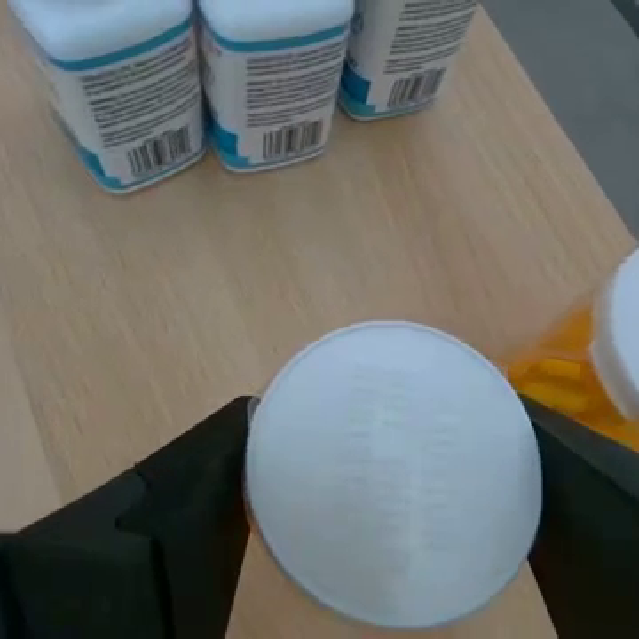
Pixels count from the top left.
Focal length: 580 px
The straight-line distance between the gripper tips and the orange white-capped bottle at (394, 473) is 2.4 cm.
